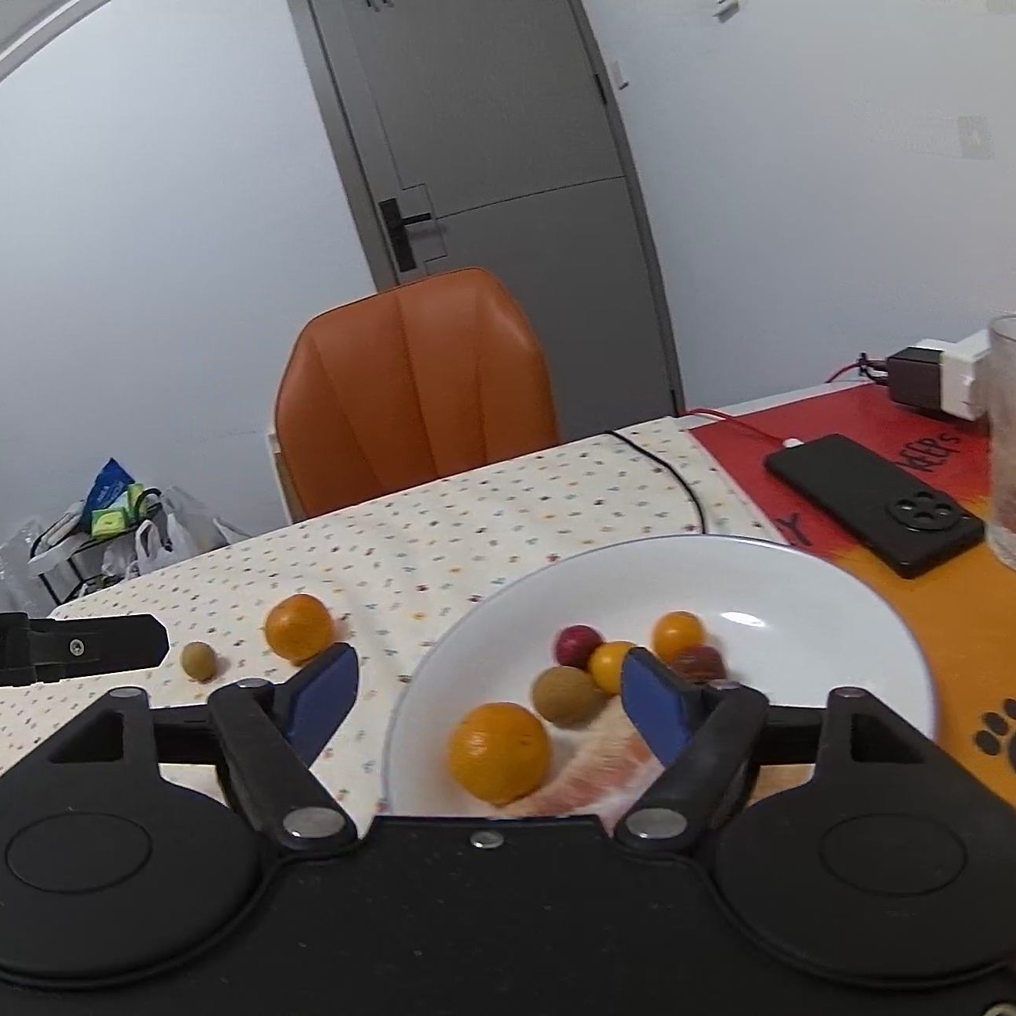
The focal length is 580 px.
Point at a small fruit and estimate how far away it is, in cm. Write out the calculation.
Pixel: (607, 657)
Opposite edges: (600, 688), (616, 641)
Span in pixels = √((616 − 600)² + (688 − 641)²) = 50 px
Real span ≈ 2.2 cm
Distance from the camera = focal length × real span ÷ span in pixels = 580 × 2.2 ÷ 50 = 25.5 cm
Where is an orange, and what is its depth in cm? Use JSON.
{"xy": [499, 745], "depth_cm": 20.5}
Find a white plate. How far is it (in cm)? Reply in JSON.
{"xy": [798, 629], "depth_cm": 22.9}
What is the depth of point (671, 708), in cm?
10.0
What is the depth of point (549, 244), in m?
1.71
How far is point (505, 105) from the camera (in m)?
1.50
